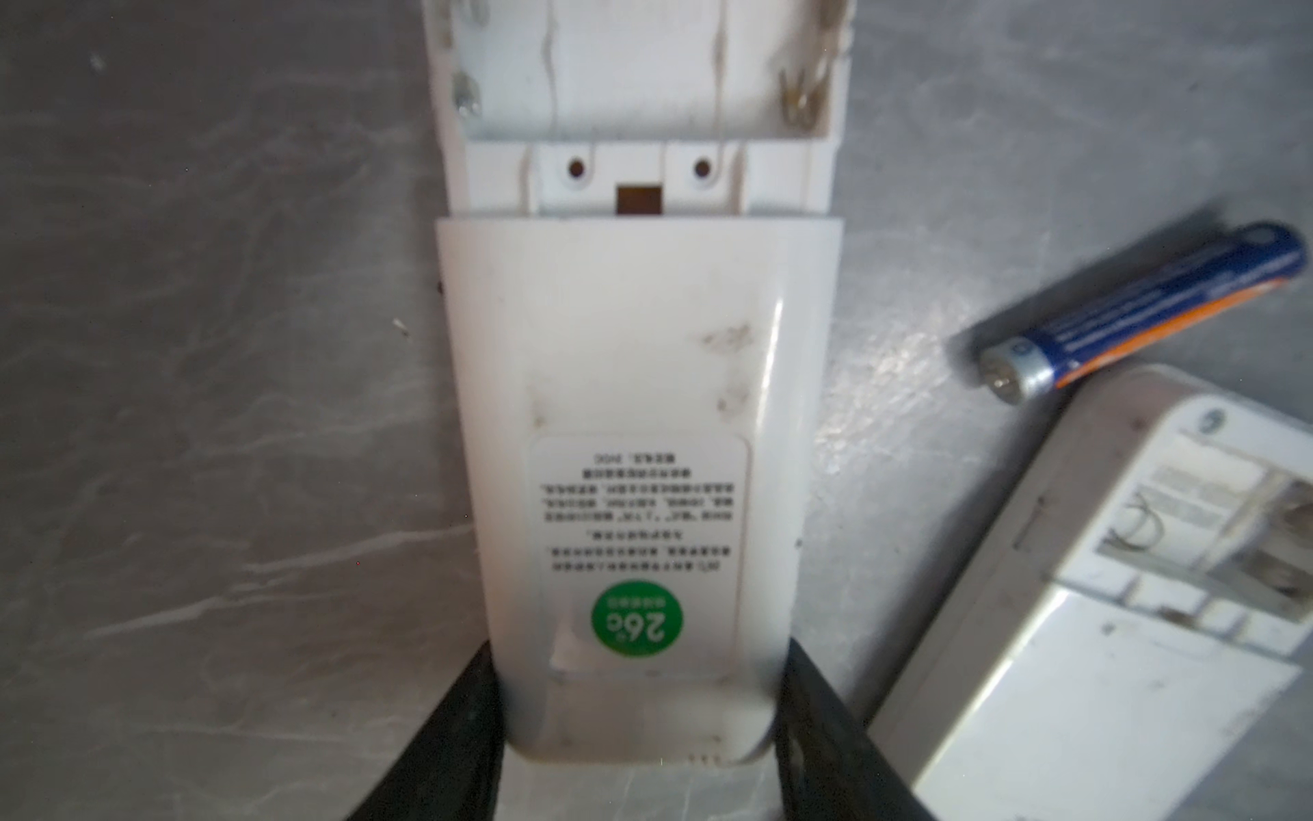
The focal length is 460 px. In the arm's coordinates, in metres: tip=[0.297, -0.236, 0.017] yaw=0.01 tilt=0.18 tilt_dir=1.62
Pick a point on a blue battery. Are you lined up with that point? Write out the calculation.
Blue battery: at (1144, 305)
Where the gripper would land: (636, 668)
Offset right in the picture ≈ 0.078 m
Offset up in the picture ≈ 0.069 m
Picture right, in the arm's axes = (cos(yaw), sin(yaw)) = (cos(0.01), sin(0.01)) = (1.000, 0.010)
Picture up, in the arm's axes = (-sin(yaw), cos(yaw)) = (-0.010, 1.000)
Move = offset right · picture right + offset up · picture up = 0.078 · (1.000, 0.010) + 0.069 · (-0.010, 1.000) = (0.077, 0.070) m
New position = tip + move = (0.297, -0.236) + (0.077, 0.070) = (0.374, -0.166) m
Distance to move = √(0.077² + 0.070²) = 0.104 m
Lined up (within 0.02 m)? 0.104 ≥ 0.02, so no
